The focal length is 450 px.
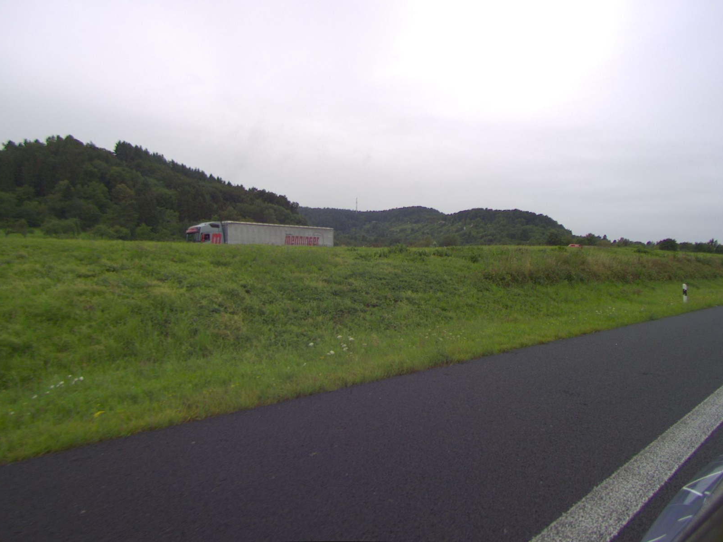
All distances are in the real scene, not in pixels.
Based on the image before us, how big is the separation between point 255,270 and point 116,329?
19.4ft

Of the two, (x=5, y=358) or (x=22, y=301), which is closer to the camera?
(x=5, y=358)

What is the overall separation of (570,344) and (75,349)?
8841 mm

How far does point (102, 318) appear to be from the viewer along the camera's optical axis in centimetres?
762

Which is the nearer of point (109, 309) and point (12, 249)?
point (109, 309)

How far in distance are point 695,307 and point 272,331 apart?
1771 centimetres

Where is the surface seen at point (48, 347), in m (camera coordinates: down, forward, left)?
(1.10, 6.52, 4.72)

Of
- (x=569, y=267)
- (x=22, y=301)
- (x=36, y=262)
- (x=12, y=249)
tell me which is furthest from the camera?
(x=569, y=267)

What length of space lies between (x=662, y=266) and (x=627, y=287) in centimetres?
1210

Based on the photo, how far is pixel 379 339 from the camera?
949 cm

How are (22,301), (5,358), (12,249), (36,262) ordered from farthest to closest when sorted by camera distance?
(12,249), (36,262), (22,301), (5,358)

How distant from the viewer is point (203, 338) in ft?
25.7

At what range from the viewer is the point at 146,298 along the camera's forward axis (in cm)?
913

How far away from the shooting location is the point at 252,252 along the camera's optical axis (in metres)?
15.8

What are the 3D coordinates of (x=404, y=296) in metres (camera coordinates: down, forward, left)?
(0.72, 13.30, -1.25)

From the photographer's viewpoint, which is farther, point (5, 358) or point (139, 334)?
point (139, 334)

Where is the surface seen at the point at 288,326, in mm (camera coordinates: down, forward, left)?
(1139, 9451, 1554)

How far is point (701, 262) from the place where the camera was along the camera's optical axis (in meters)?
43.8

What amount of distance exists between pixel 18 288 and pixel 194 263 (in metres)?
5.24

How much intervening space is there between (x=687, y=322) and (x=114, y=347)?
1484 cm

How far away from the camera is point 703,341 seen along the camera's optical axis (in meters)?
9.75

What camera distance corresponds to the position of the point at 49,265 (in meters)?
10.4

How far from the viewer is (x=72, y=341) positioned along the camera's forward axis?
22.4ft
